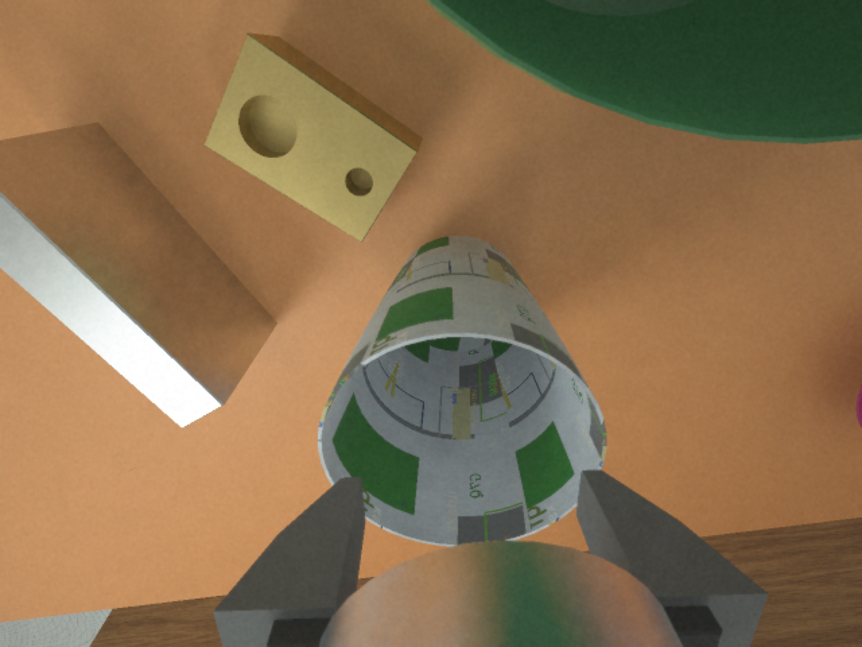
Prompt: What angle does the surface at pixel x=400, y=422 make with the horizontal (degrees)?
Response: 84

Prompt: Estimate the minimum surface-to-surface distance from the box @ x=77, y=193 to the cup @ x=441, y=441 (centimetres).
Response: 6.4

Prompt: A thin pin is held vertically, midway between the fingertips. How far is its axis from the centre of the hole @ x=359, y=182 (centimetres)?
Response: 8.1

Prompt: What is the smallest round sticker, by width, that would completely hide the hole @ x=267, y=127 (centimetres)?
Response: 2.4

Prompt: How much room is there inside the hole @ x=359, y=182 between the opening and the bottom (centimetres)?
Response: 1.3

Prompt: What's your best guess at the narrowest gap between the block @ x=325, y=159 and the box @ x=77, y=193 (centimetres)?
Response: 5.5

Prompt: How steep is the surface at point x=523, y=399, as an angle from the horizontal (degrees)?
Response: 83

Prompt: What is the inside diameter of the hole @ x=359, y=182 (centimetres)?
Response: 1.2

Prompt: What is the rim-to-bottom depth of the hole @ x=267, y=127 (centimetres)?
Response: 1.2

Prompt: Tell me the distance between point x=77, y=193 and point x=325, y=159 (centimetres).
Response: 10.6

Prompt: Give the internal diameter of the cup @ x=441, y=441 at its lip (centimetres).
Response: 9.4

